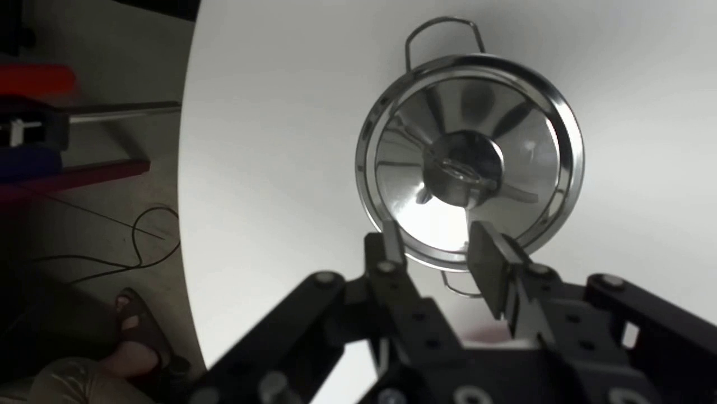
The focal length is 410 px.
### Work out how far the point at 219,34 is from the camera's viewpoint. [cm]
about 26.9 centimetres

### Say the depth of the point at 74,60. [cm]
about 119.3 centimetres

### Give me the depth of the point at 699,184. [cm]
about 23.1 centimetres

